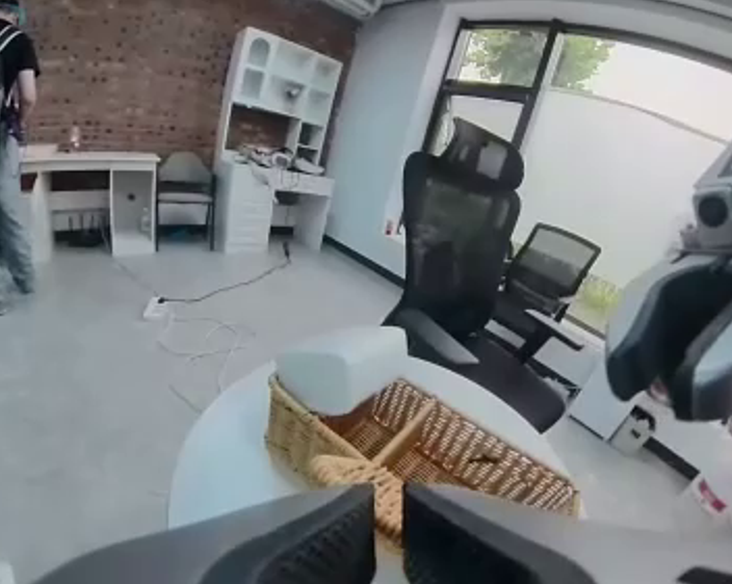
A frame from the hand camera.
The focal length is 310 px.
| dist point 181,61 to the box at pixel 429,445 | 128.8 inches |
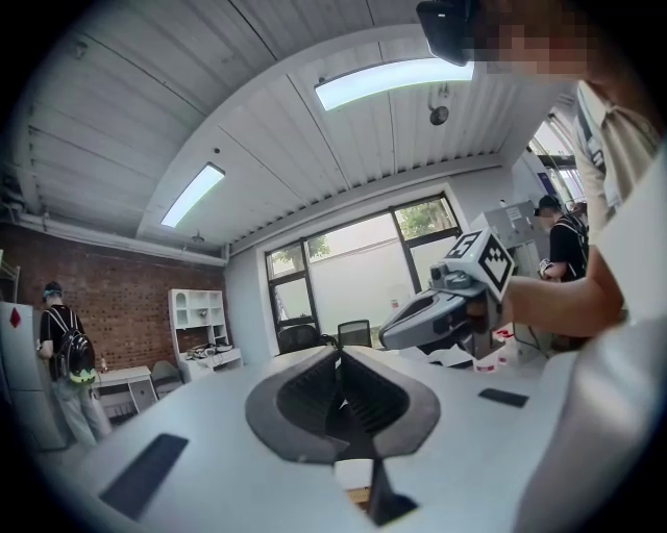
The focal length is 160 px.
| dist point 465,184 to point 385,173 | 49.4 inches |
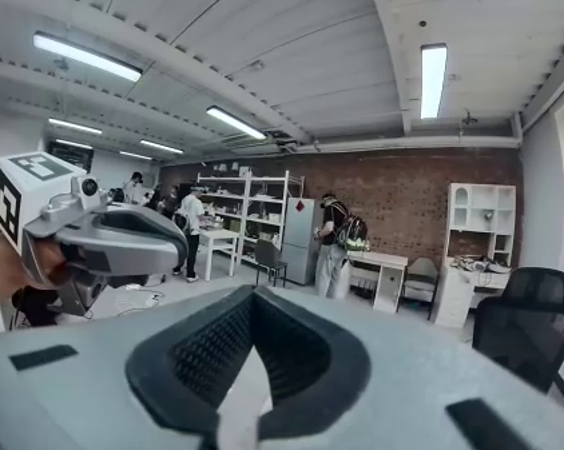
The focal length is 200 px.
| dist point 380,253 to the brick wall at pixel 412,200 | 39.5 inches |
